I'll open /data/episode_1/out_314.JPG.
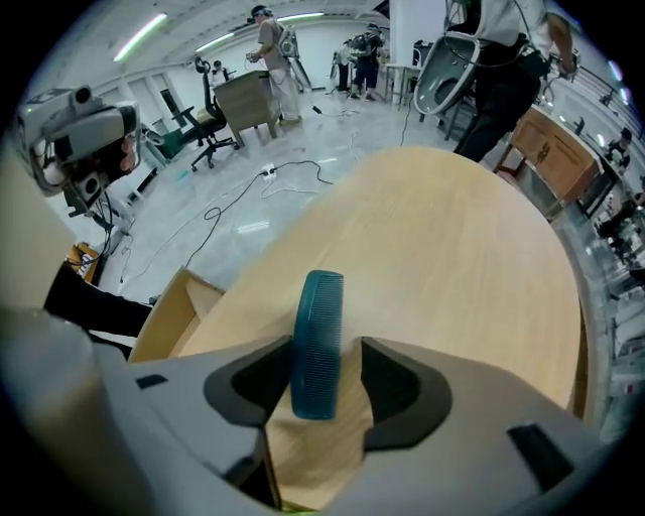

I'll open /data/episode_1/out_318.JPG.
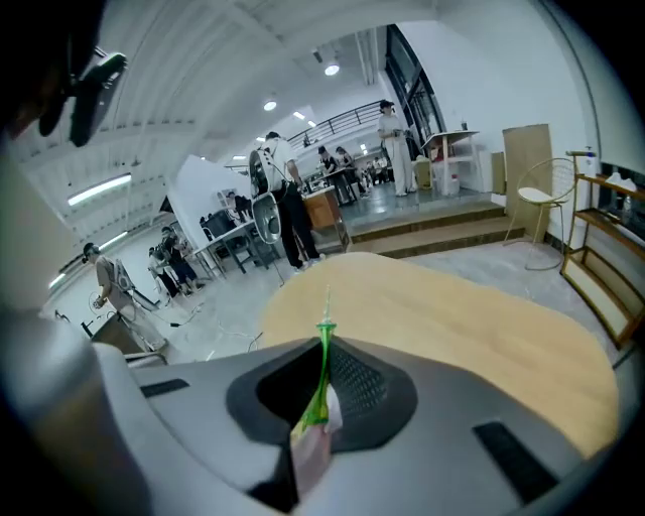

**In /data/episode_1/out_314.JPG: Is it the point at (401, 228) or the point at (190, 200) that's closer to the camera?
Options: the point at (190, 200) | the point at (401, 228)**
the point at (401, 228)

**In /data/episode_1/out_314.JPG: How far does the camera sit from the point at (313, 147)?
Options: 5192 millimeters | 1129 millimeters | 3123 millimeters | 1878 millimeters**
1129 millimeters

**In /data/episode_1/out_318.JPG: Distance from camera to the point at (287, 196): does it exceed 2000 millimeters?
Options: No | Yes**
No

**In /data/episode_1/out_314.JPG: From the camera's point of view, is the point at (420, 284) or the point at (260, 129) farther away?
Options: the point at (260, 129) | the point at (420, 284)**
the point at (260, 129)

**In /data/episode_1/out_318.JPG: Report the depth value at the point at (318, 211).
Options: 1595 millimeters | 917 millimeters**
1595 millimeters

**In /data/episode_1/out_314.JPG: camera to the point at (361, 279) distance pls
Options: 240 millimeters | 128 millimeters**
128 millimeters

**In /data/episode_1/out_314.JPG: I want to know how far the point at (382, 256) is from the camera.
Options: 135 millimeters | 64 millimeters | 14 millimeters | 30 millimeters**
135 millimeters

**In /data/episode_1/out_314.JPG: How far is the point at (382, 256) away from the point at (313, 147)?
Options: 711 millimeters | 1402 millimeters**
1402 millimeters

